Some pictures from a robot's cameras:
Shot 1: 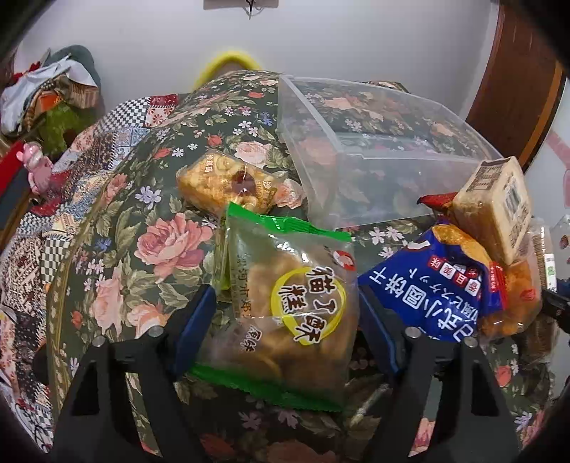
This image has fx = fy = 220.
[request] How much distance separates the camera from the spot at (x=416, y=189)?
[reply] 140 millimetres
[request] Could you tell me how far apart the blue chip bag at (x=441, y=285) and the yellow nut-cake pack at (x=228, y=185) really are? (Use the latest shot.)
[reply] 154 millimetres
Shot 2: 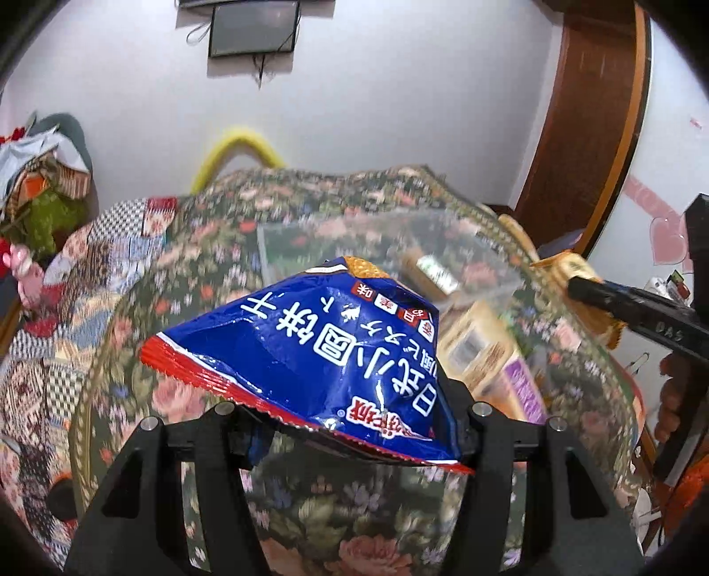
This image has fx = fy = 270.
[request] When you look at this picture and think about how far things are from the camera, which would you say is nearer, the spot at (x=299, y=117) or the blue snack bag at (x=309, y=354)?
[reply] the blue snack bag at (x=309, y=354)
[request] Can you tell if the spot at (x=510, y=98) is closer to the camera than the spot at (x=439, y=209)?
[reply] no
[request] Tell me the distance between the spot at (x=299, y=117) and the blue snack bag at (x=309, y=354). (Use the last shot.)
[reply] 1420 millimetres
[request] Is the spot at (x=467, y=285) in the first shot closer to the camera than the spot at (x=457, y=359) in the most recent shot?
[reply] yes
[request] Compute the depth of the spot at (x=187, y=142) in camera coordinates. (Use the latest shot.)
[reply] 1015 millimetres
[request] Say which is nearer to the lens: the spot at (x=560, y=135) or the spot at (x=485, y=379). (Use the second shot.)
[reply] the spot at (x=485, y=379)
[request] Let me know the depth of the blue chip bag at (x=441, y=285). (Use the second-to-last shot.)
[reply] 87 millimetres
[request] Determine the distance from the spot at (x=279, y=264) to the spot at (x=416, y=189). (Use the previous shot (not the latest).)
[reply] 117 millimetres
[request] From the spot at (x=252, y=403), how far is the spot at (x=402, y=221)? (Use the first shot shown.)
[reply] 173 millimetres
